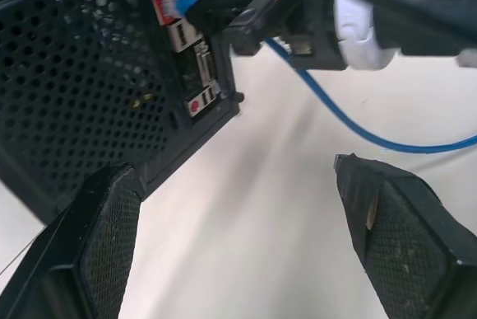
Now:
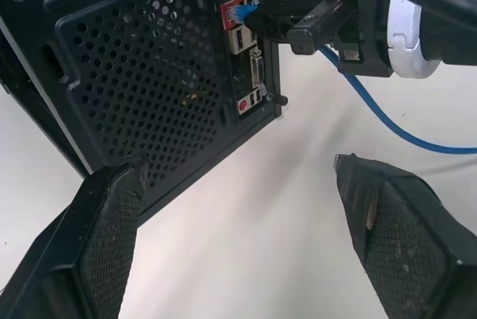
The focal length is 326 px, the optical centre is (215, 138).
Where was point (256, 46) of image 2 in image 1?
[202, 41]
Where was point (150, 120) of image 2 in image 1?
[85, 135]
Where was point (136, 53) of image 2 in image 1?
[56, 61]
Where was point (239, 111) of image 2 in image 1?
[191, 113]
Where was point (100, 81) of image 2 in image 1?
[13, 97]
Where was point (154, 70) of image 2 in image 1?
[82, 78]
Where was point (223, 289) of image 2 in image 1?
[184, 315]
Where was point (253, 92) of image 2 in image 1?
[205, 91]
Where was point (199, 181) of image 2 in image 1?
[155, 193]
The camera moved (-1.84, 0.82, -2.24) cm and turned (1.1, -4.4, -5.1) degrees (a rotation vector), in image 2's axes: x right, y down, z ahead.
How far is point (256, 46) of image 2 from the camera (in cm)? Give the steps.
Same point in image 1: (202, 41)
Lens distortion: small
With the camera's turn undone = (202, 41) rotated by (-1.1, 4.4, 5.1) degrees = (235, 48)
Parallax in x = 235 - 256 = -21 px
Pixels from centre = 235 - 215 = 20 px
Depth = (focal length · move right - pixels from centre · move ahead) / parallax = (326 · (-1.84) - 20 · (-2.24)) / (-21) = (-599.84 - (-44.8)) / (-21) = -555.04 / (-21) = 26.4 cm
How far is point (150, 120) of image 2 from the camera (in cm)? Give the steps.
Same point in image 1: (85, 135)
Lens distortion: small
With the camera's turn undone = (85, 135) rotated by (-1.1, 4.4, 5.1) degrees = (114, 131)
Parallax in x = 114 - 150 = -36 px
Pixels from centre = 114 - 215 = -101 px
Depth = (focal length · move right - pixels from centre · move ahead) / parallax = (326 · (-1.84) - (-101) · (-2.24)) / (-36) = (-599.84 - 226.24) / (-36) = -826.08 / (-36) = 22.9 cm
